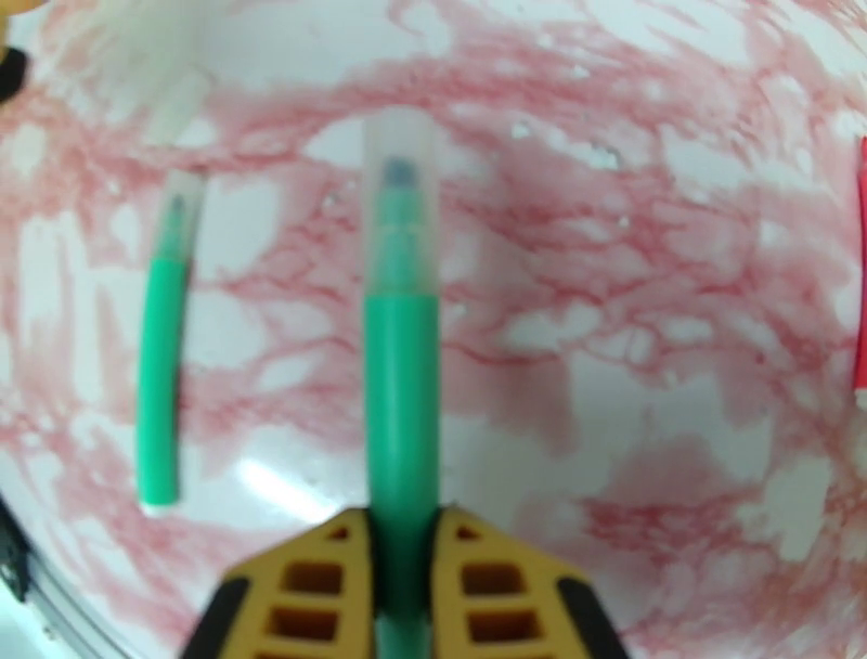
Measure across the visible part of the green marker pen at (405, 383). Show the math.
Actual size ≈ 1.4 cm
Opposite edges: (365, 383), (439, 383)
Size in pixels = 439 − 365 = 74 px
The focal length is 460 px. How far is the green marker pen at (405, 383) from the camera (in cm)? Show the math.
Depth = focal length × actual size / size in pixels = 460 × 1.4 / 74 = 8.7 cm
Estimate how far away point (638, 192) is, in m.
0.131
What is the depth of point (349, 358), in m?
0.142
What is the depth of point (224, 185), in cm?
16.1
